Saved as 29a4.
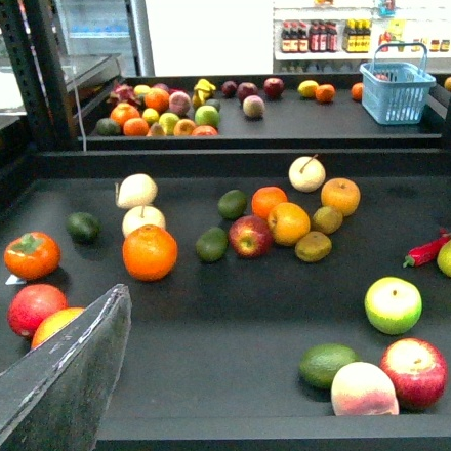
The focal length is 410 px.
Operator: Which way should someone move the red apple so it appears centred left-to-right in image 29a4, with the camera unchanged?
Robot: left
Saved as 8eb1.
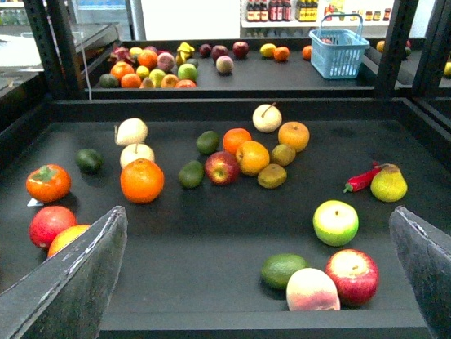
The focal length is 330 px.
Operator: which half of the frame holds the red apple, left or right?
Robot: right
